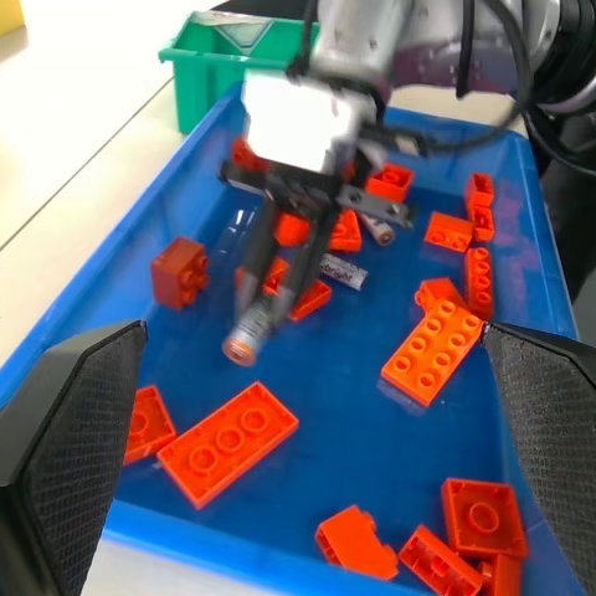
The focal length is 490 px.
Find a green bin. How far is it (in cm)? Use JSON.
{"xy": [219, 44], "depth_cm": 47.3}
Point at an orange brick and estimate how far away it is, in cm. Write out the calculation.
Location: (428, 356)
Opposite edges: (411, 333), (456, 367)
Apparent size = sqrt((456 - 411)^2 + (367 - 333)^2) = 56 px
Physical size: about 2.9 cm
Distance = focal length * physical size / apparent size = 490 * 2.9 / 56 = 25.4 cm
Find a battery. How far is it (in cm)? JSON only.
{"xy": [343, 272], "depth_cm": 31.0}
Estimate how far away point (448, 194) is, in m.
0.391
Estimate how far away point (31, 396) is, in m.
0.067
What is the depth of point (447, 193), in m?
0.392
